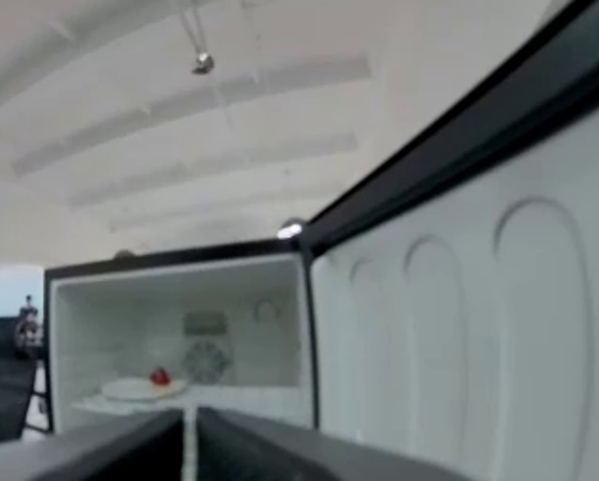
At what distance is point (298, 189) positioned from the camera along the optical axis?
4.728 meters

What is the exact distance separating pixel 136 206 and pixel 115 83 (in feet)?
7.128

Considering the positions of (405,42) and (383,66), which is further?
(383,66)

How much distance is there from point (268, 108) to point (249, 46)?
0.880 m

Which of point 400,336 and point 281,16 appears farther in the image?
point 281,16

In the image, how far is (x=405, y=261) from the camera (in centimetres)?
17.5

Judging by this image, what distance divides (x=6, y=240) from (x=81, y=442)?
4590mm

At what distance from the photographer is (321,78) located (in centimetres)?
331.0

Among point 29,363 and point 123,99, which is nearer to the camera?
point 29,363

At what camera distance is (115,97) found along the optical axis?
265.1 cm

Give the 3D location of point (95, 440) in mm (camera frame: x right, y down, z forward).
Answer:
(-50, 54, 50)

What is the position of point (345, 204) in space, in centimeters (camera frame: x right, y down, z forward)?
(3.4, -2.6, 21.8)

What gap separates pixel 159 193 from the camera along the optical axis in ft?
13.071

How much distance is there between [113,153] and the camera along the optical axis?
10.757 ft

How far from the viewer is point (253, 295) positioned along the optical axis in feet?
1.677

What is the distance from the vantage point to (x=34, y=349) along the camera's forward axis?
65.5 cm

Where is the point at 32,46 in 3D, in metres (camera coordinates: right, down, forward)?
(-2.249, -1.994, 1.619)

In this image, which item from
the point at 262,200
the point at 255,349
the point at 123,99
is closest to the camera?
the point at 255,349

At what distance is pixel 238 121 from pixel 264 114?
1.139 ft

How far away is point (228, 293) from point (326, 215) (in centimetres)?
29.9

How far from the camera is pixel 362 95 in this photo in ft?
11.826

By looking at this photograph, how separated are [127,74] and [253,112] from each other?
1.580m

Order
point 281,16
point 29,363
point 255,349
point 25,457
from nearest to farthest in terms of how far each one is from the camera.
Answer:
point 25,457, point 255,349, point 29,363, point 281,16
